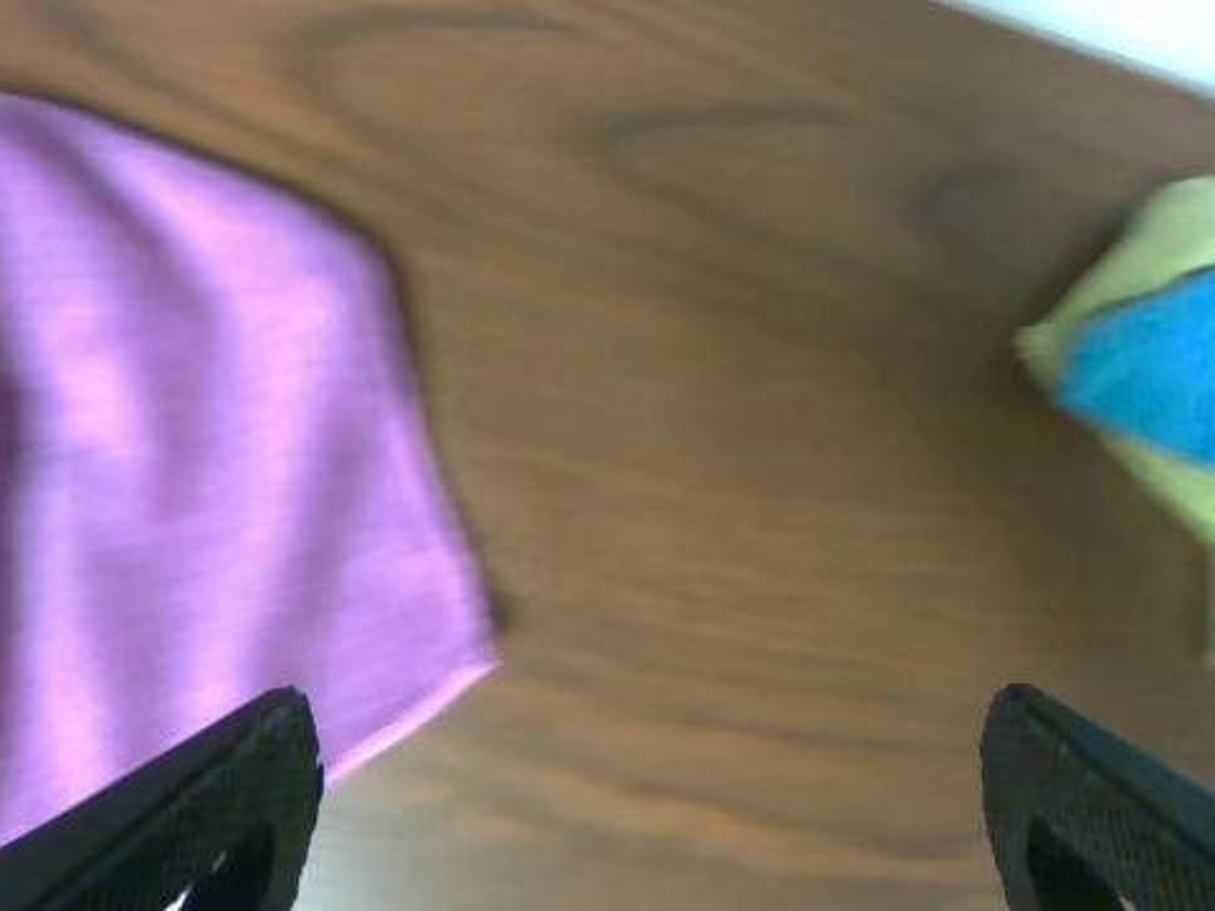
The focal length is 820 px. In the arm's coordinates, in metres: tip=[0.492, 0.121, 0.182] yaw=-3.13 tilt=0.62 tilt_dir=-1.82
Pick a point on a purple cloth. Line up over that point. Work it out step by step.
Purple cloth: pixel (148, 535)
Going straight down, the gripper lands at: (540, 646)
Gap right in the image ≈ -0.125 m
Gap up in the image ≈ 0.034 m
Image right, in the arm's axes = (cos(yaw), sin(yaw)) = (cos(-3.13), sin(-3.13)) = (-1.000, -0.012)
Image up, in the arm's axes = (-sin(yaw), cos(yaw)) = (0.012, -1.000)
Move = gap right · image right + gap up · image up = -0.125 · (-1.000, -0.012) + 0.034 · (0.012, -1.000) = (0.125, -0.033) m
New position = tip + move = (0.492, 0.121) + (0.125, -0.033) = (0.617, 0.088) m
Length of the move = √(0.125² + (-0.033)²) = 0.129 m
Lined up before the move (within 0.02 m)? 0.129 ≥ 0.02, so no
